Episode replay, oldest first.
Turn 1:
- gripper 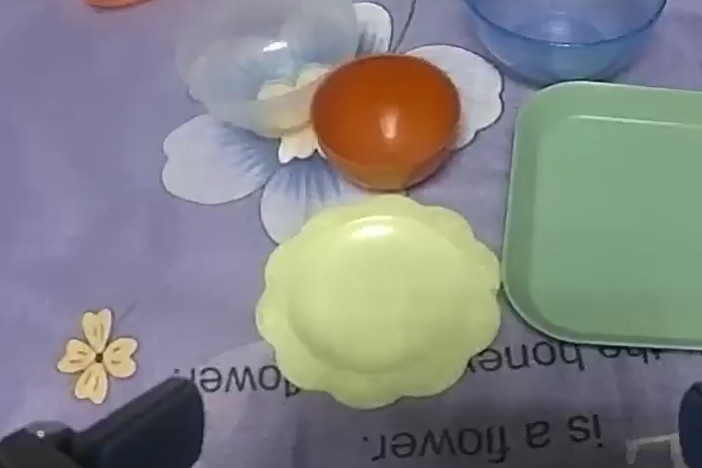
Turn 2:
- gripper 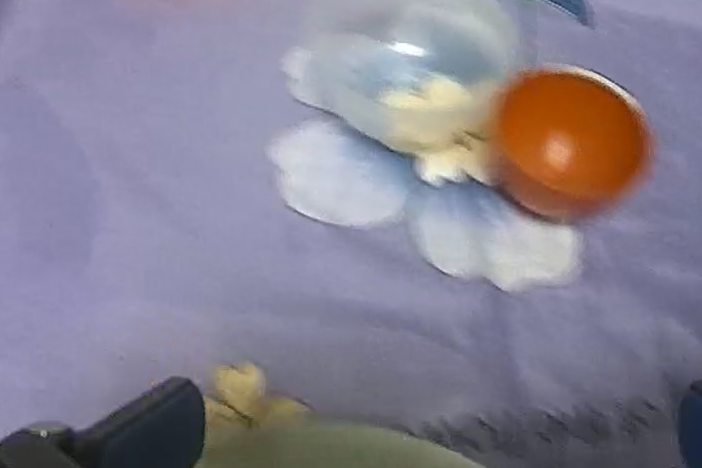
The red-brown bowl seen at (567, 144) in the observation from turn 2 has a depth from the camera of 0.31 meters.
